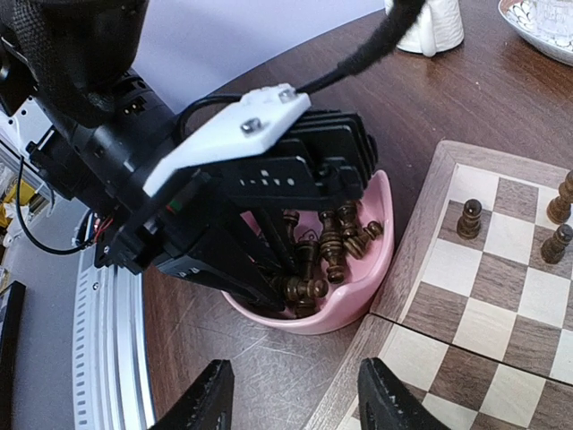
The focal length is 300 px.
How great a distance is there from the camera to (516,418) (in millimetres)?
98

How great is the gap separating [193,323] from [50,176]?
228mm

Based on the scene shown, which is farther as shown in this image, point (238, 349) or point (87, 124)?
point (238, 349)

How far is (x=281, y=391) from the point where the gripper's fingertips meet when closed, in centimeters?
10.8

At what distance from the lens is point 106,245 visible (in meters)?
0.330

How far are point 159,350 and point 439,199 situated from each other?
0.254 metres

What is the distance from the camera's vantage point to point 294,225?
22.9 centimetres

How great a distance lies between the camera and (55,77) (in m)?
0.087

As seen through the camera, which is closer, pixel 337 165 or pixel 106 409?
pixel 337 165

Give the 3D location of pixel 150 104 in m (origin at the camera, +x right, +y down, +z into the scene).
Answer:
(-0.073, -0.057, 0.140)

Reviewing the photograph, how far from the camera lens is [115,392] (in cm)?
21.9

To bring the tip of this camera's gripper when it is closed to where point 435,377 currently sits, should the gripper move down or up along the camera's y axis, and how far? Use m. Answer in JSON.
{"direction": "down", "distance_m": 0.031}

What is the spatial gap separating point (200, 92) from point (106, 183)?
400 millimetres

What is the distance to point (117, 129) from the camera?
128 millimetres

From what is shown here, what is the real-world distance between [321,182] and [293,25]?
47.2 cm

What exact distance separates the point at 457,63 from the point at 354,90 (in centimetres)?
13.2

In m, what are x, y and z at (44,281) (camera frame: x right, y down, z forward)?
(-0.399, 0.111, 0.372)

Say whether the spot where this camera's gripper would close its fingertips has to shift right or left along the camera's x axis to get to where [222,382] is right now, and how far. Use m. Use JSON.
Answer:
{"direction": "left", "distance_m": 0.021}

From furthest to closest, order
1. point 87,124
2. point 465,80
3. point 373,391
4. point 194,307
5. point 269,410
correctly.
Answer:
1. point 465,80
2. point 194,307
3. point 269,410
4. point 87,124
5. point 373,391

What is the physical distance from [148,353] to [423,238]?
0.803 ft

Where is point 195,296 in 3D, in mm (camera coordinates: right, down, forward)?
(-83, 72, 250)

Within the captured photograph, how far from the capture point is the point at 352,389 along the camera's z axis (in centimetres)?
14.3

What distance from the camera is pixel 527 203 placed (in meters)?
0.156

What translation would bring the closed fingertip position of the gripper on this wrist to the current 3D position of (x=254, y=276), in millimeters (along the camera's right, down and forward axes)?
(-21, -21, 67)

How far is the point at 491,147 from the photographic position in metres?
0.216

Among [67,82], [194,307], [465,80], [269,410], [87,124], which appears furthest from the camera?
[465,80]

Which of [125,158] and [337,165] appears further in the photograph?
[125,158]
